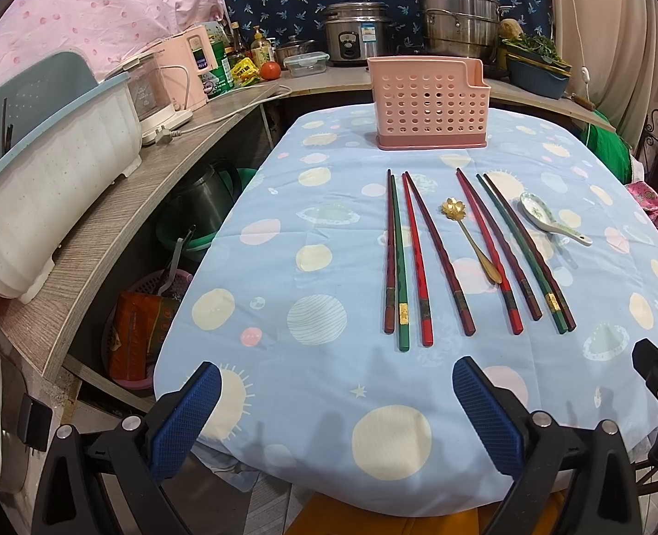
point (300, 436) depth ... 16.9 cm.
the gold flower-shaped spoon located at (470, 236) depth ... 26.6 cm.
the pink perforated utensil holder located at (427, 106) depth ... 35.1 cm.
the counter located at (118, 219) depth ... 29.1 cm.
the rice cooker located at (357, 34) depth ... 71.3 cm.
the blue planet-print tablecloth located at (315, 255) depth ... 28.0 cm.
